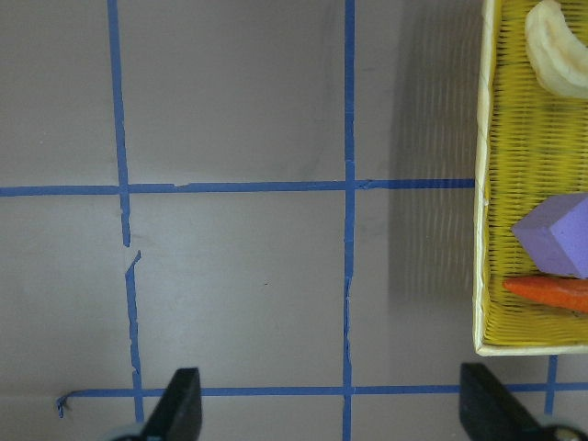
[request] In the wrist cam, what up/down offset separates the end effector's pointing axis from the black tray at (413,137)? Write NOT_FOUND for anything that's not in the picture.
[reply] NOT_FOUND
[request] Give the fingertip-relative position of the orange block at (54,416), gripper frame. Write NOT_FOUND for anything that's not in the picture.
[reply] NOT_FOUND
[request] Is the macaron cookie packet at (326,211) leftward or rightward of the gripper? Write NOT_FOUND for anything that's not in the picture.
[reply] NOT_FOUND
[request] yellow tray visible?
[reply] Yes.
